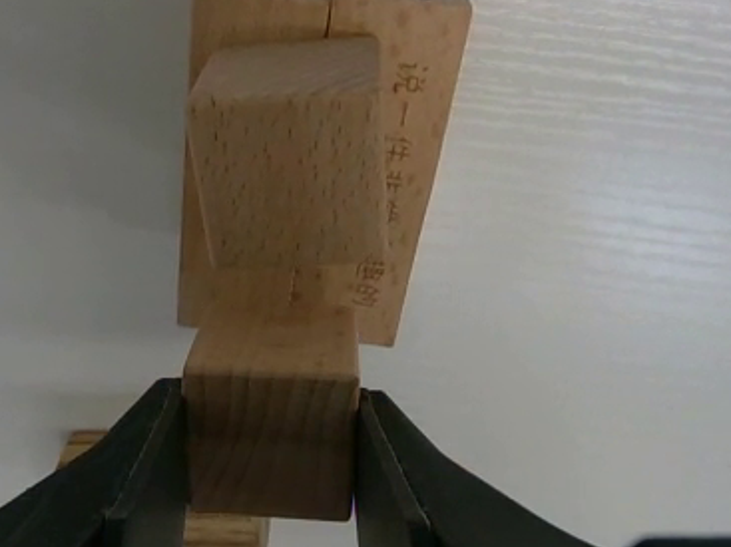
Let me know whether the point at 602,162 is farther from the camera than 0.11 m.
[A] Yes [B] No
A

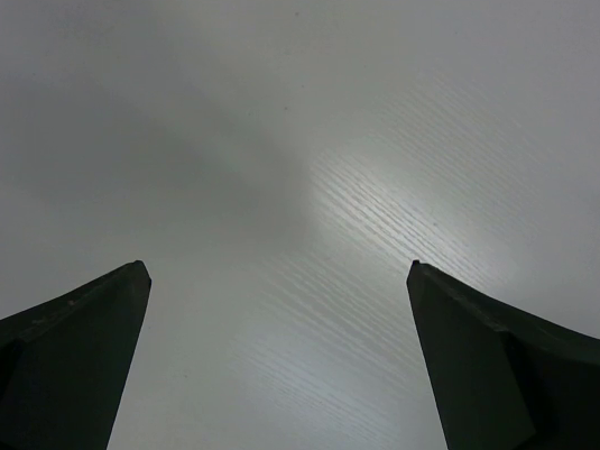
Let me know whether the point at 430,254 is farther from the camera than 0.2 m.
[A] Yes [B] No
A

